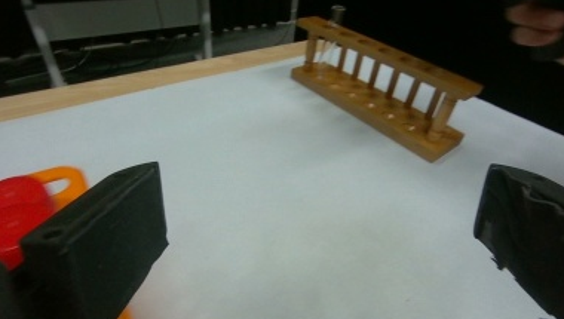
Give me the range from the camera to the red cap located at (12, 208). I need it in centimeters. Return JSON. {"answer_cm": 10.1}
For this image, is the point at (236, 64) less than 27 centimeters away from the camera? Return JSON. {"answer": false}
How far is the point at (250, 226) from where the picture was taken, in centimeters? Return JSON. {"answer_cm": 26.1}
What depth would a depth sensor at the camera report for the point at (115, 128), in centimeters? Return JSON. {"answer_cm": 34.7}
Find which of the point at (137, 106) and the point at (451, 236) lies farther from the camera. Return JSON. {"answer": "point at (137, 106)"}
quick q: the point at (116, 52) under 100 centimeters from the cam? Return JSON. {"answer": false}
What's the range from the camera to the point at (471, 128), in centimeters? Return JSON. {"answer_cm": 42.0}
